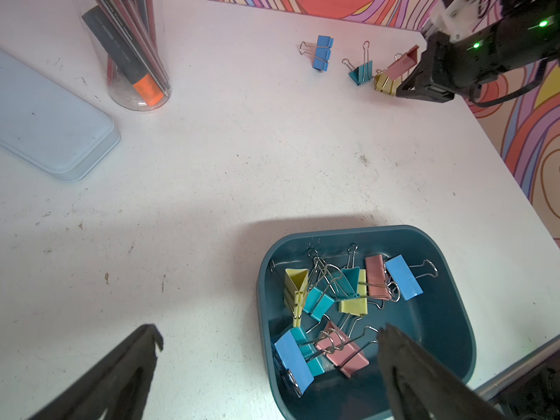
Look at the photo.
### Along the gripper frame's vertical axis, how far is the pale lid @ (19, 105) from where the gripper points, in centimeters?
6.5 centimeters up.

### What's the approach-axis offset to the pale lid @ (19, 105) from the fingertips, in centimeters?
21.7 centimeters.

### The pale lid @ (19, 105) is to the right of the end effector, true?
No.

